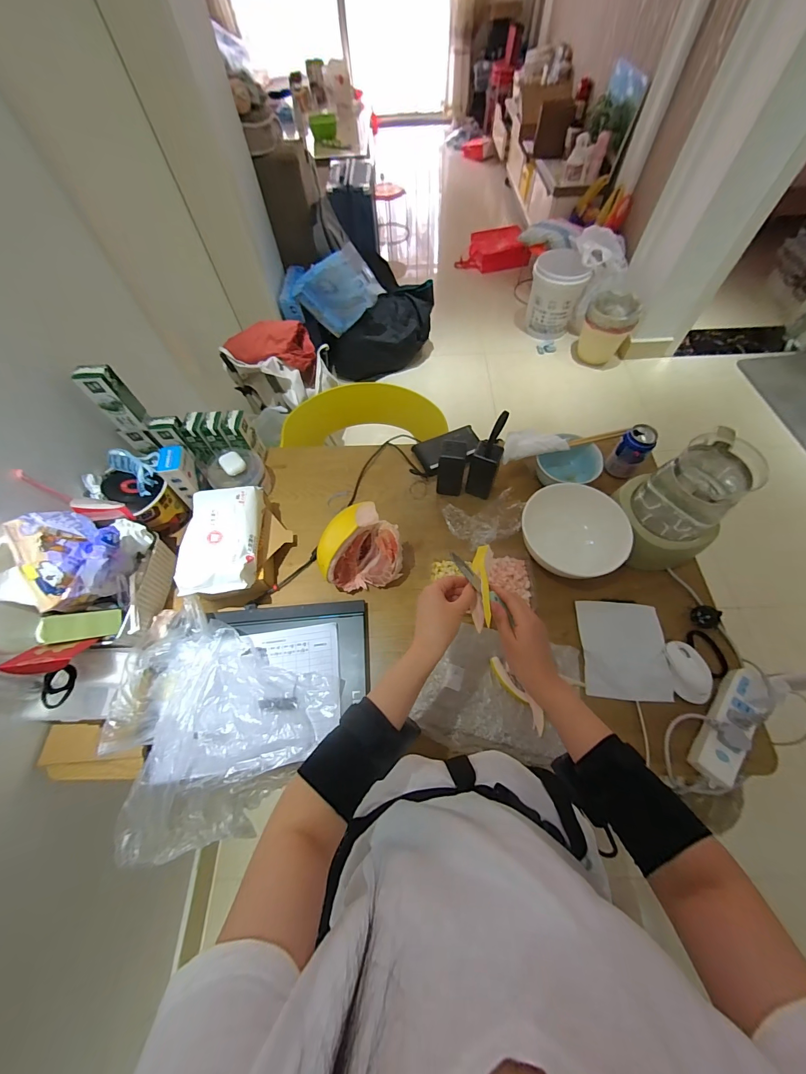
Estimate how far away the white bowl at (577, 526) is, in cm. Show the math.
Opposite edges: (521, 532), (633, 532)
Real size ≈ 22.4 cm
Size in the image = 633 − 521 = 112 px
Focal length ≈ 360 px
Depth = focal length × real size ÷ size in the image = 360 × 22.4 ÷ 112 = 72.0 cm
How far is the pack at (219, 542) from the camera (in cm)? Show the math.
Opposite edges: (218, 489), (218, 596)
Real size ≈ 20.1 cm
Size in the image = 596 − 489 = 107 px
Depth = focal length × real size ÷ size in the image = 360 × 20.1 ÷ 107 = 67.6 cm
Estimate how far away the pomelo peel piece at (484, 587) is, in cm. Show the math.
Opposite edges: (479, 547), (480, 631)
Real size ≈ 11.3 cm
Size in the image = √((480 − 479)² + (631 − 547)²) = 84 px
Depth = focal length × real size ÷ size in the image = 360 × 11.3 ÷ 84 = 48.4 cm
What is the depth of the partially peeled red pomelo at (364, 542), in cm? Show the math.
Opposite edges: (359, 502), (359, 591)
Real size ≈ 16.7 cm
Size in the image = 591 − 502 = 89 px
Depth = focal length × real size ÷ size in the image = 360 × 16.7 ÷ 89 = 67.6 cm
